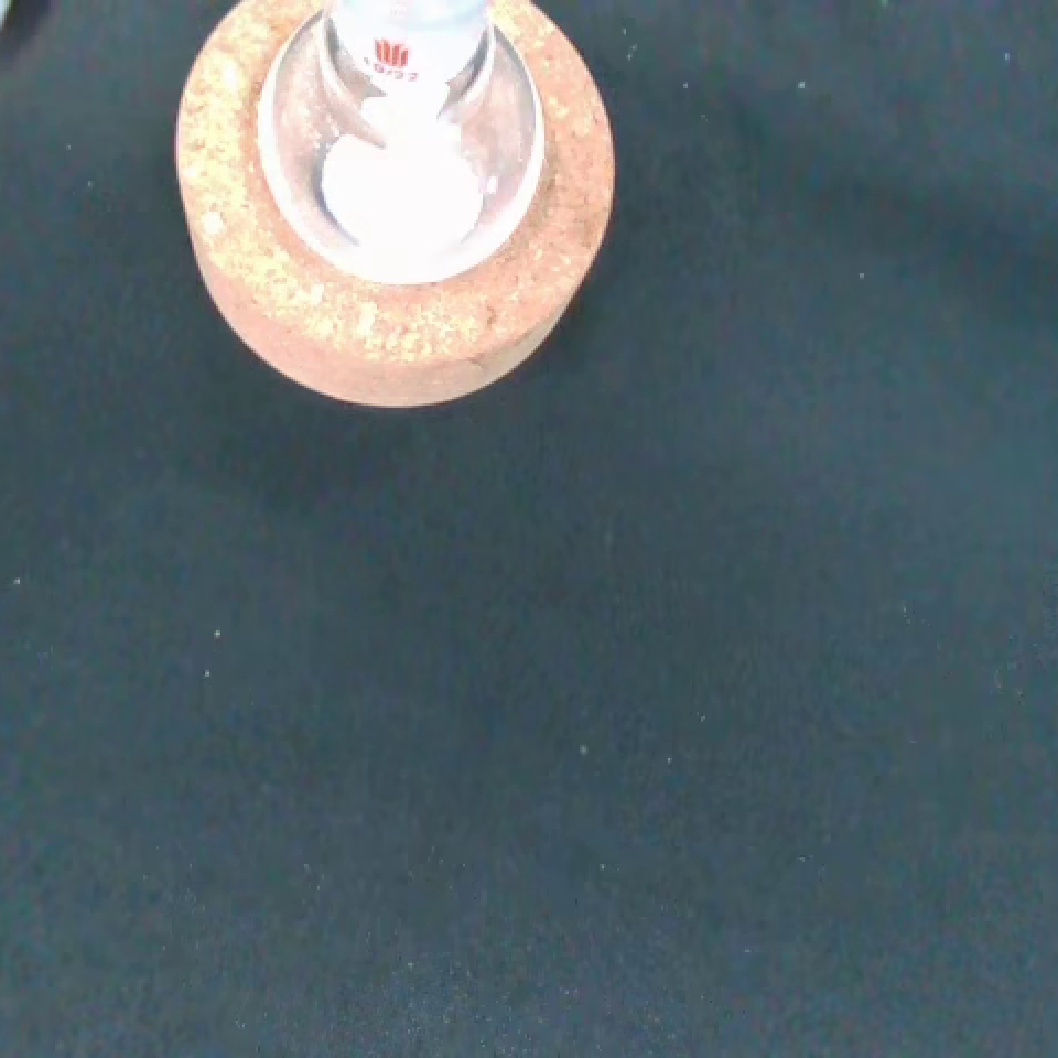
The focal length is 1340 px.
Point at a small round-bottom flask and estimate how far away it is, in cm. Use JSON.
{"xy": [402, 137], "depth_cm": 21.5}
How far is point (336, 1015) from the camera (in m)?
0.242
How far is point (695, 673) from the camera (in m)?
0.263
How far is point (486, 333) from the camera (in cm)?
23.9
